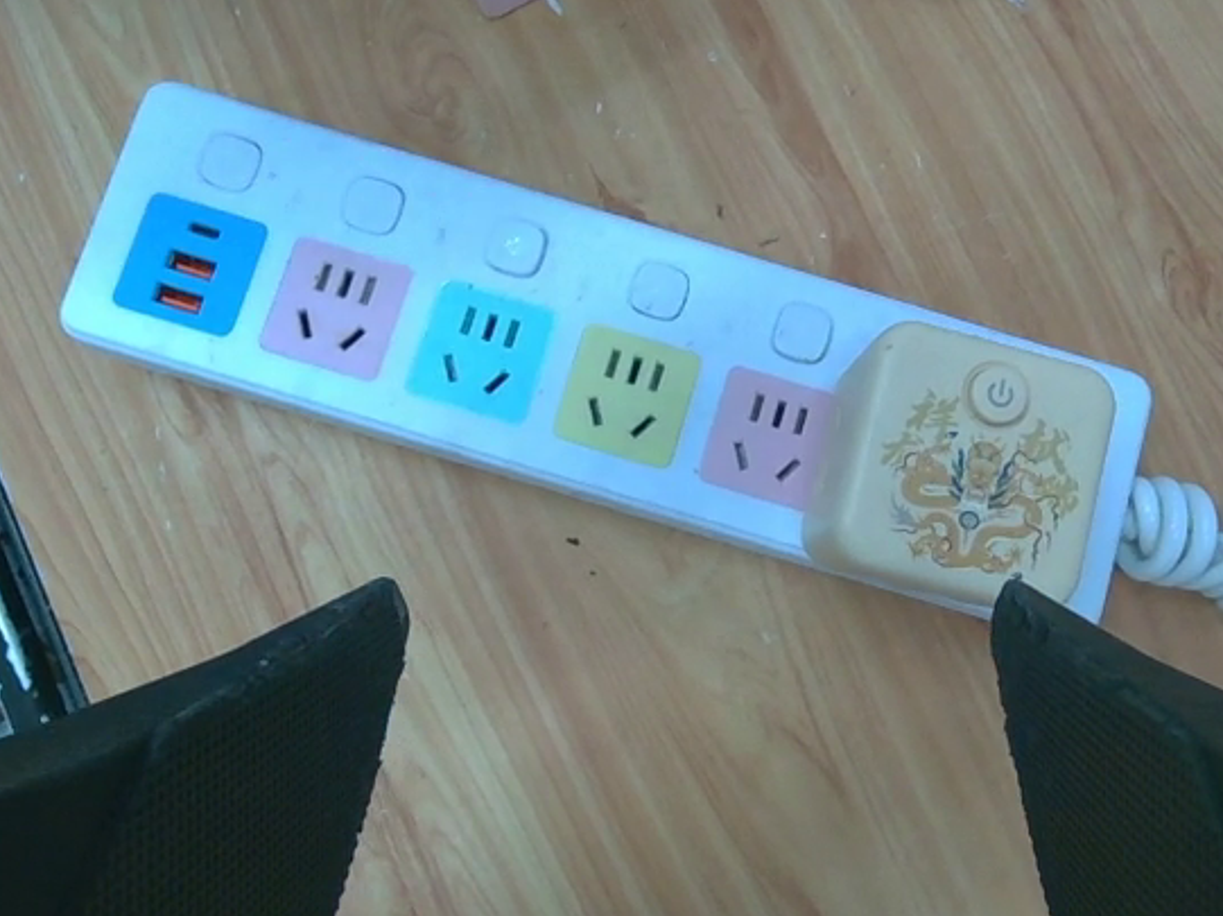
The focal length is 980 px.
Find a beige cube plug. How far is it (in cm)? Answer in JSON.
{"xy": [959, 476], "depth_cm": 21.2}
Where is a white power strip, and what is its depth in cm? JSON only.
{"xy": [322, 272], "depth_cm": 26.8}
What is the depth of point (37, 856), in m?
0.07
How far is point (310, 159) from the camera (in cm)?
27.2
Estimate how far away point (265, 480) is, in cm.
29.1
